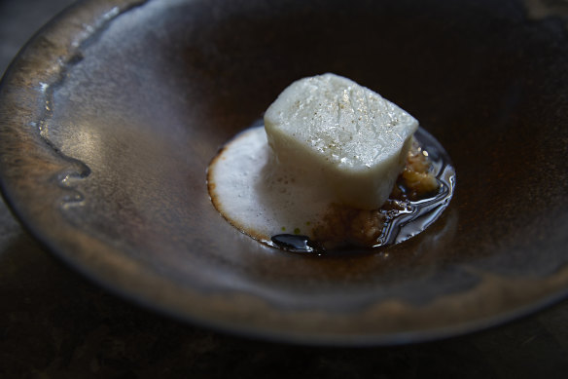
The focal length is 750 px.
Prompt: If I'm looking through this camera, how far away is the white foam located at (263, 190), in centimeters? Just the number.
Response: 24.3

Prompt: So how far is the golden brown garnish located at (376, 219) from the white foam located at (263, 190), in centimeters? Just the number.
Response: 3.8

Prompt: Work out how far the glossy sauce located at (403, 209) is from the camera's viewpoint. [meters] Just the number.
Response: 0.236

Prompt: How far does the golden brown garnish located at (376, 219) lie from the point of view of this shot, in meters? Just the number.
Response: 0.231

